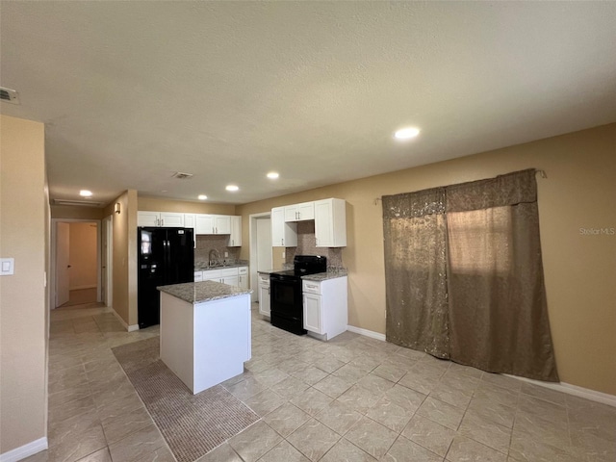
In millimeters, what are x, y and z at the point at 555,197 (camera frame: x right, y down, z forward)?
(2419, -324, 2402)

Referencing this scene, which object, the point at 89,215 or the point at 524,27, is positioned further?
the point at 89,215

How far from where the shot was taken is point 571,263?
91.8 inches

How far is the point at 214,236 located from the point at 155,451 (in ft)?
15.9

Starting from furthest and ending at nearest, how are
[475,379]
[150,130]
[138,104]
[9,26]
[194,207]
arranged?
[194,207] > [475,379] > [150,130] > [138,104] > [9,26]

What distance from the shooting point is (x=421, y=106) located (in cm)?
178

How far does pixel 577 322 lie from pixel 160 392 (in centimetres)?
409

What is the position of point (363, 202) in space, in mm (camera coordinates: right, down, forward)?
(879, -451, 3910)

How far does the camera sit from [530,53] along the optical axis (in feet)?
4.19

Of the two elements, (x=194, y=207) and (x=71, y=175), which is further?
(x=194, y=207)

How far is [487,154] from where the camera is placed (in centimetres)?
278

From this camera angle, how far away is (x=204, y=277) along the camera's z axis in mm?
5406

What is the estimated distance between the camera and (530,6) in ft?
3.36

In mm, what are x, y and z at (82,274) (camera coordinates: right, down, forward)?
(-7572, 1469, 8258)

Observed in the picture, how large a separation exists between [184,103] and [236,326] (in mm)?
2258

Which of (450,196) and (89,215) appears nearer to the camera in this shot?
(450,196)

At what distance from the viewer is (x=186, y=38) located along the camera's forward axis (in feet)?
3.75

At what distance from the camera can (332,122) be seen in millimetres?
2004

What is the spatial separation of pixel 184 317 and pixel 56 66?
2.22 metres

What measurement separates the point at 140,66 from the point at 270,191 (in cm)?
345

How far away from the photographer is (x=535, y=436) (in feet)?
6.08

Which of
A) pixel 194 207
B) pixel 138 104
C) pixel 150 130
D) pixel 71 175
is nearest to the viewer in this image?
pixel 138 104

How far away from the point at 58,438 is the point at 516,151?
4.89 meters
